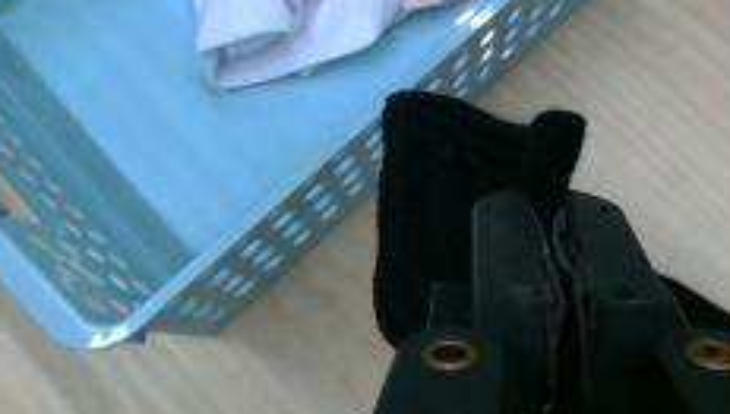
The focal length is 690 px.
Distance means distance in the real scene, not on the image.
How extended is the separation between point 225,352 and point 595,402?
244 mm

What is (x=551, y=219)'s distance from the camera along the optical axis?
0.107 m

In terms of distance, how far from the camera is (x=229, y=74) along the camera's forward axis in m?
0.327

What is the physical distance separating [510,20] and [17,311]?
241 millimetres

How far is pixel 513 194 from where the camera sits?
0.114 metres

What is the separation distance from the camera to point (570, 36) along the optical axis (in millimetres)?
317

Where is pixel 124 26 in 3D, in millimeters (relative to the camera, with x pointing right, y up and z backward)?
(-112, 87, -351)

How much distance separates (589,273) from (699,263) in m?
0.233

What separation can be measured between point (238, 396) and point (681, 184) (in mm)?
211

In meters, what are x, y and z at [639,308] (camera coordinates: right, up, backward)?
(0.030, -0.011, -0.073)

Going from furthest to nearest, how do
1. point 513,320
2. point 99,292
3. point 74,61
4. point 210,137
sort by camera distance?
point 74,61
point 210,137
point 99,292
point 513,320

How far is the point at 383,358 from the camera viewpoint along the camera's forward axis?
0.291 meters

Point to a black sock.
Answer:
(447,181)

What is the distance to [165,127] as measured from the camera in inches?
13.15

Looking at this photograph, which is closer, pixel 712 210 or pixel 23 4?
pixel 712 210

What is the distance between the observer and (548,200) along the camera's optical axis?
10.8cm

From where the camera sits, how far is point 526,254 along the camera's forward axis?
0.282 feet

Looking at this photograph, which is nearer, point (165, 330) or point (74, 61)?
point (165, 330)
